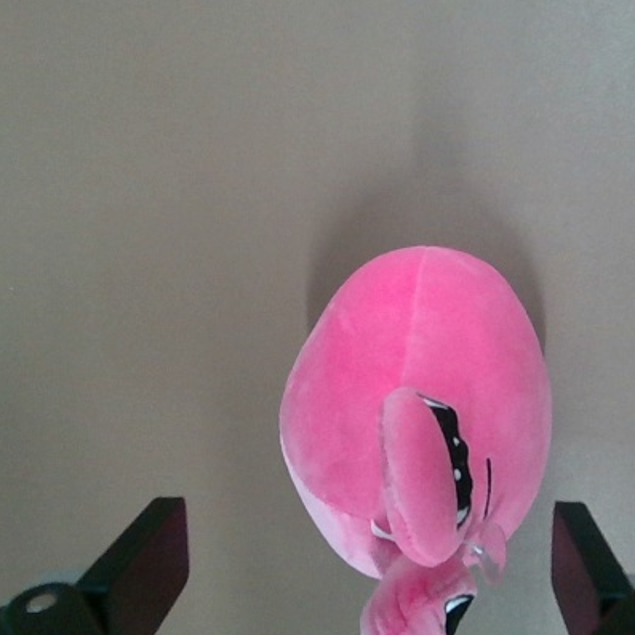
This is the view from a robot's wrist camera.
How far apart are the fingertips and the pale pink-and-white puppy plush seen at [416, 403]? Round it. approximately 7 cm
